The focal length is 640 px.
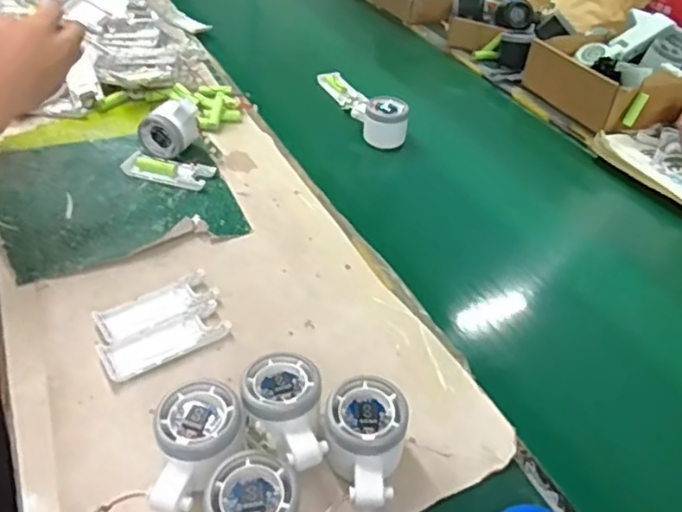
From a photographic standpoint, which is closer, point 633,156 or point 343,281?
point 343,281

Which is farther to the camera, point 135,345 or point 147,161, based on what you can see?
point 147,161

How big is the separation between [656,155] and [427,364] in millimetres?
489

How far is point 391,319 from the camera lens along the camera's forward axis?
0.583 m

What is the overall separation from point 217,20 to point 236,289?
1491 millimetres

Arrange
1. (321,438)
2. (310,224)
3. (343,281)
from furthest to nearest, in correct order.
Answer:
(310,224)
(343,281)
(321,438)

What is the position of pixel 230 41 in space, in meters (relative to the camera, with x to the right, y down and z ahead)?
(-0.335, -0.648, 1.868)

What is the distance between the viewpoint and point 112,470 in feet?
1.529

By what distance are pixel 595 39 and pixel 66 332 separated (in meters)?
0.876

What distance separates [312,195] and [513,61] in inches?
19.09

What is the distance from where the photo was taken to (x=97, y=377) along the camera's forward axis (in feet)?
1.685

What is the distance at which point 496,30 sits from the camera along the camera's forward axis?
40.90 inches

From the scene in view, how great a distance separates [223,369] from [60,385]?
0.125m

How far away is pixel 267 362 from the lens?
480 millimetres

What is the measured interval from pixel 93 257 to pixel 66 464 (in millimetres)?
212

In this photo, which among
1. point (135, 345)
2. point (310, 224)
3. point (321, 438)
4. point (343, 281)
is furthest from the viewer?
point (310, 224)

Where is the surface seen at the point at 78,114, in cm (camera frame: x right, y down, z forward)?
(-34.1, -18.4, 81.2)

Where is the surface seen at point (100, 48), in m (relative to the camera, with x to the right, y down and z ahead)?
(-0.332, -0.286, 0.855)

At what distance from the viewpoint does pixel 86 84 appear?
0.824 metres

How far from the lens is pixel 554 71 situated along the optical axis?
3.044 ft

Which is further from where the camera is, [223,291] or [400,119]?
[400,119]

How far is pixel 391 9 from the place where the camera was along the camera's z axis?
1.200 meters

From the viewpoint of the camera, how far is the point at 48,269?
59.6 centimetres
